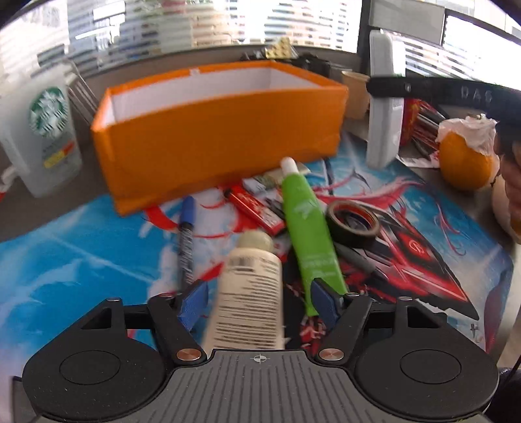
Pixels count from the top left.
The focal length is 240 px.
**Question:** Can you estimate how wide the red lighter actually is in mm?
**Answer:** 20

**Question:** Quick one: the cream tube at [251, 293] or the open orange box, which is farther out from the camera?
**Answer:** open orange box

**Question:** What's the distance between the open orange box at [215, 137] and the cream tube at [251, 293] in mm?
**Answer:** 155

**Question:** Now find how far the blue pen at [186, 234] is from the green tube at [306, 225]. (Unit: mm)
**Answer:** 103

